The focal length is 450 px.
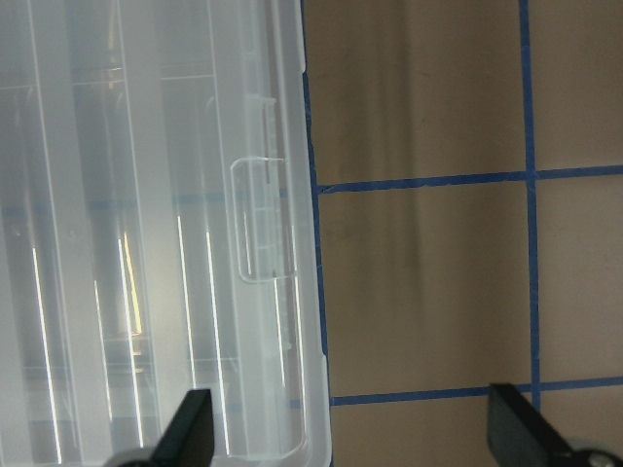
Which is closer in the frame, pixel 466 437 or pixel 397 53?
pixel 397 53

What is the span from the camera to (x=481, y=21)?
477 mm

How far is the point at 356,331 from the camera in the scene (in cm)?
50.7

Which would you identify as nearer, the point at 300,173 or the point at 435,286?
the point at 300,173

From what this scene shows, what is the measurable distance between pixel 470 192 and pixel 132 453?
414 mm

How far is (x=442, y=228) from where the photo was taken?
497 mm

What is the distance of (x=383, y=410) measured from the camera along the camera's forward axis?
516mm

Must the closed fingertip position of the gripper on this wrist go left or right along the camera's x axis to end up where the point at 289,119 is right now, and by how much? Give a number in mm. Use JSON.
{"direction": "left", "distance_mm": 28}

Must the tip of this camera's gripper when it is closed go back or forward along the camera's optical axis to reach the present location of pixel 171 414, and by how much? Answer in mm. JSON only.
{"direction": "forward", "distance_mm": 226}

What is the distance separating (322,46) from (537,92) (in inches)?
9.27

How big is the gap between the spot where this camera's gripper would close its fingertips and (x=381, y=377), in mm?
374

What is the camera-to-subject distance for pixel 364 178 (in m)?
0.492

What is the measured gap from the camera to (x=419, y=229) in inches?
19.57

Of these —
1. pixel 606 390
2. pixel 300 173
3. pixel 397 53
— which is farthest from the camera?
pixel 606 390

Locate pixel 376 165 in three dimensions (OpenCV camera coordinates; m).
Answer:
(0.068, -0.073, 0.490)

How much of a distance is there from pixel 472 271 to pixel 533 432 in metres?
0.405

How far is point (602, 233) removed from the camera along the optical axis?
0.498 meters

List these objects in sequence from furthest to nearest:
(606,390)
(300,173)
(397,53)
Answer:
(606,390) → (397,53) → (300,173)

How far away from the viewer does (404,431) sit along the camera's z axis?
0.518m

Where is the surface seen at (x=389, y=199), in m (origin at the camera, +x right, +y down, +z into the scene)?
(0.083, -0.037, 0.494)

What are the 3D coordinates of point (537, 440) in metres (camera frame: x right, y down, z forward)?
(0.056, 0.051, 0.112)

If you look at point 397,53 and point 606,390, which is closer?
point 397,53

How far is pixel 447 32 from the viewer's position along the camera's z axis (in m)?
0.478

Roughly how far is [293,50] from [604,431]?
539 mm

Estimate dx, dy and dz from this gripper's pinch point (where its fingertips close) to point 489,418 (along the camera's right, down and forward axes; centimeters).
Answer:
(4.4, 0.2, -1.5)

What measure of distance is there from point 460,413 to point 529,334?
11.9 centimetres

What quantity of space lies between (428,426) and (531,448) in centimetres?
44.3
